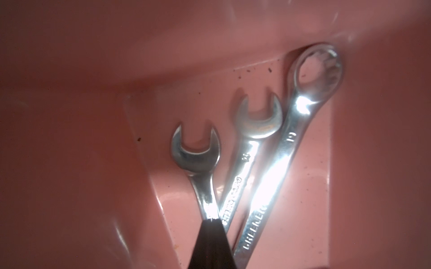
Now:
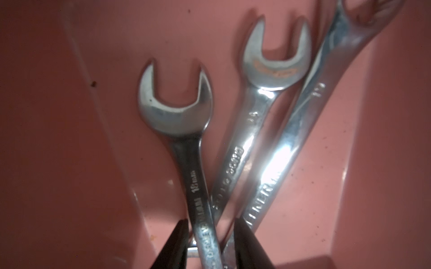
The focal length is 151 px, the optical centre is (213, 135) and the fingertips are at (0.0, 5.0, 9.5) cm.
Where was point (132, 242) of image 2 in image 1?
[160, 250]
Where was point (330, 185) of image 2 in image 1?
[317, 204]
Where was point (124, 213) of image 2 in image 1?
[156, 227]
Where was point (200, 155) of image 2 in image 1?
[211, 184]
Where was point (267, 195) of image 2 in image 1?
[262, 213]
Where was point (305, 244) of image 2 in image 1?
[304, 256]
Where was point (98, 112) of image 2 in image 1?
[141, 156]
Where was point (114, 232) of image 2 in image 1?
[147, 242]
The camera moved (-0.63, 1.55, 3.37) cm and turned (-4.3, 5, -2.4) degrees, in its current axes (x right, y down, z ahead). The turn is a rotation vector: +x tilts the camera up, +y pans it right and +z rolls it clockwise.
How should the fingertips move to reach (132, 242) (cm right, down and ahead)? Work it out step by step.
In image 1: (160, 250)
Lens distortion: small, but non-square pixels can throw off triangulation
Estimated depth ≈ 9.1 cm
Right of the camera ≈ -4.9 cm
Down from the camera ≈ 6.1 cm
From the fingertips = (right, down, depth) - fingertips = (-4.9, 6.1, 9.1) - (0.0, 5.0, 9.5) = (-4.9, 1.1, -0.4) cm
Would the fingertips close on that exact spot? maybe
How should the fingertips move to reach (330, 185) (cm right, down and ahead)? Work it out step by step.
In image 1: (317, 204)
Lens distortion: small
Without the rotation = (317, 204) rotated by (4.3, -5, 2.4) degrees = (293, 191)
Shift in x = 293 - 330 = -37 px
Pixels from centre = 293 - 213 = 80 px
Depth = (focal length * move right - pixels from centre * move ahead) / shift = (151 * (-0.63) - 80 * 3.37) / (-37) = (-95.13 - 269.6) / (-37) = -364.73 / (-37) = 9.9 cm
Right of the camera ≈ 7.6 cm
Down from the camera ≈ 3.1 cm
From the fingertips = (right, down, depth) - fingertips = (7.6, 3.1, 9.9) - (0.0, 5.0, 9.5) = (7.6, -1.9, 0.4) cm
Would the fingertips close on that exact spot? no
